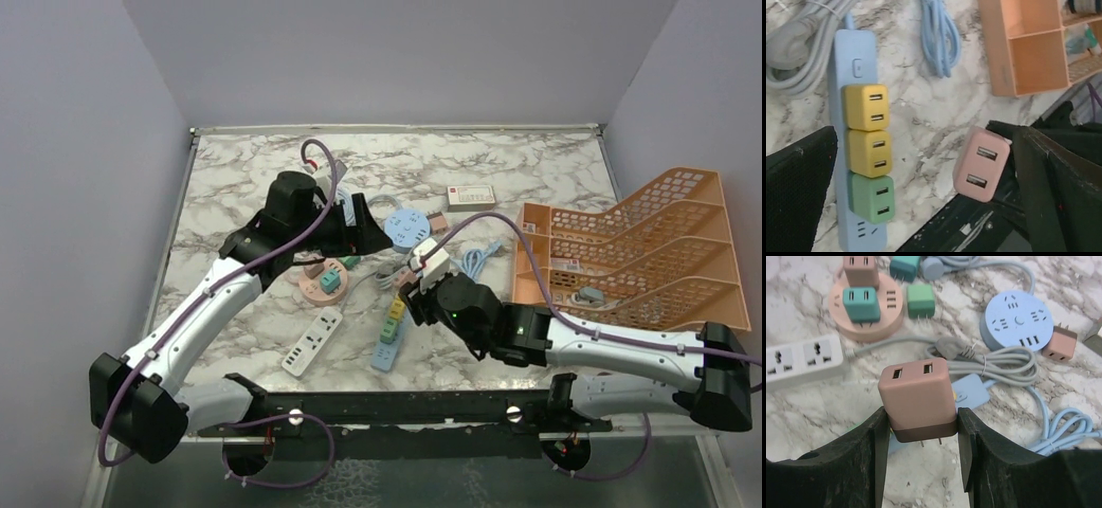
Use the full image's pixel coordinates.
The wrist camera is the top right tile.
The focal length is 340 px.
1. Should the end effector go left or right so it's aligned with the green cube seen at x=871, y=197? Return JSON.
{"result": "left"}
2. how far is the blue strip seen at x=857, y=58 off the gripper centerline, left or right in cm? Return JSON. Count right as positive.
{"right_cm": -7.5}
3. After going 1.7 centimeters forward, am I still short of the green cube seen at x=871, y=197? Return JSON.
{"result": true}
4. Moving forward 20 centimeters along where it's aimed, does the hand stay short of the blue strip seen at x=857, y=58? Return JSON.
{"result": false}
